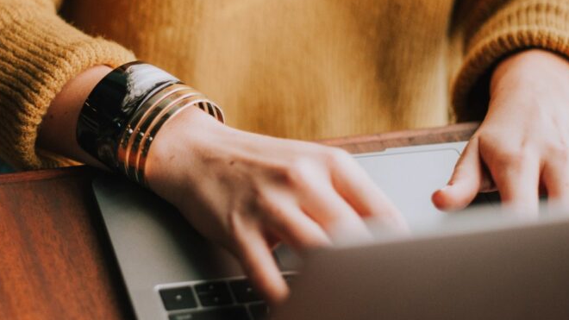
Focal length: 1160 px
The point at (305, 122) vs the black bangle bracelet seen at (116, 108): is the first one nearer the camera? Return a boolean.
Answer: false
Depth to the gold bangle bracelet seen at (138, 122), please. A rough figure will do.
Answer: approximately 678 mm
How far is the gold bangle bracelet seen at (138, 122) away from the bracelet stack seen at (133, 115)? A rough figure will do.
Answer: approximately 6 mm
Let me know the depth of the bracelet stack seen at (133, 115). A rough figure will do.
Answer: approximately 681 mm
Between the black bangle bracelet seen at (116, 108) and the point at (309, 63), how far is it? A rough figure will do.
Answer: approximately 341 mm
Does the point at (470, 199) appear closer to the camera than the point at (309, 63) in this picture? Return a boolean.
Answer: true
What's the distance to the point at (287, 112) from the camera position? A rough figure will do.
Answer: approximately 1007 mm
